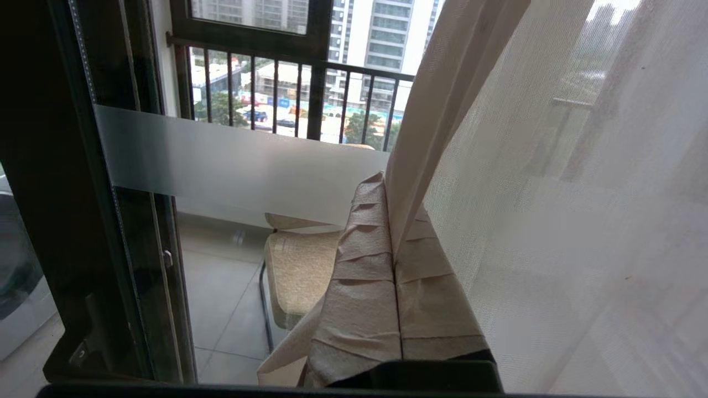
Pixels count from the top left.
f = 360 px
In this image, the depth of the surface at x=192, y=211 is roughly 2.15 metres.
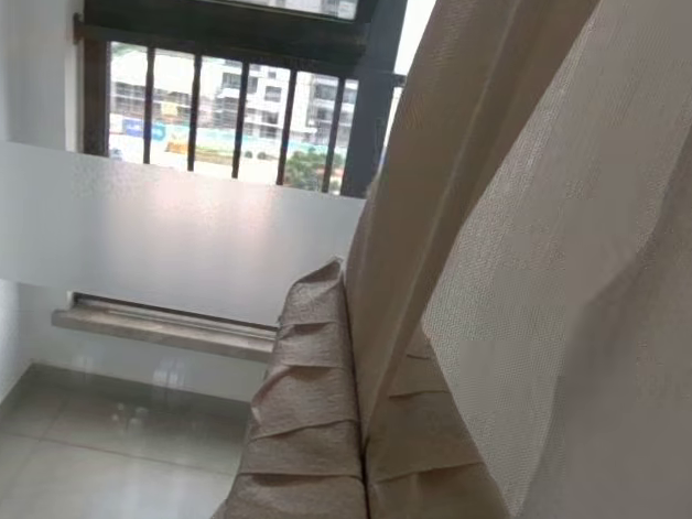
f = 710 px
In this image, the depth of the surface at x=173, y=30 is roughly 1.81 metres.
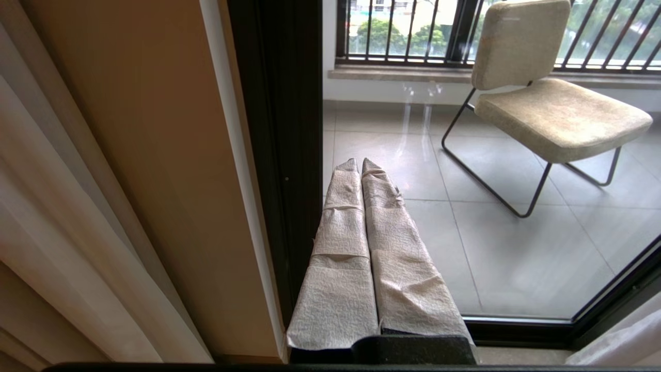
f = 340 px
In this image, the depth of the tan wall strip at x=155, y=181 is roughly 0.53 metres.
